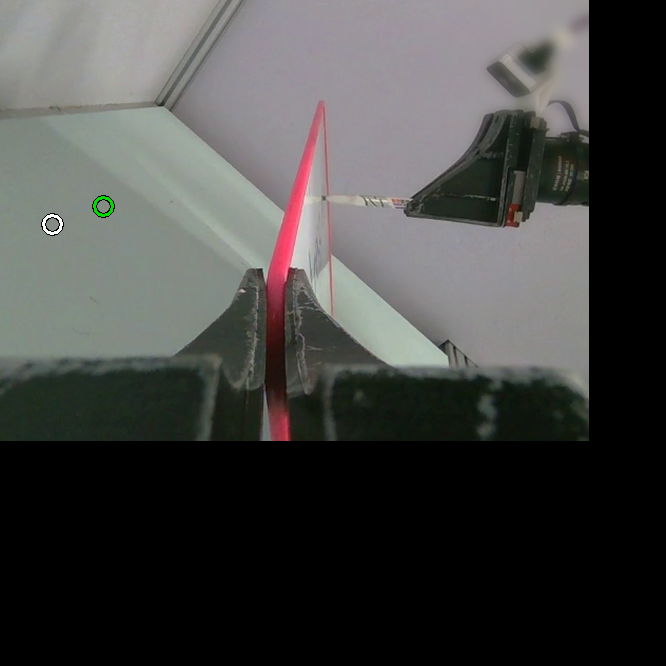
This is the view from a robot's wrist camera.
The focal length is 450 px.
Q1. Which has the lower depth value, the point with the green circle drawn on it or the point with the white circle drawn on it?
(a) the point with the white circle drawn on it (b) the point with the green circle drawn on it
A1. a

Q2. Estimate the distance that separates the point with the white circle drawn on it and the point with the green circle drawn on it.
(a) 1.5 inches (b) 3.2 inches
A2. b

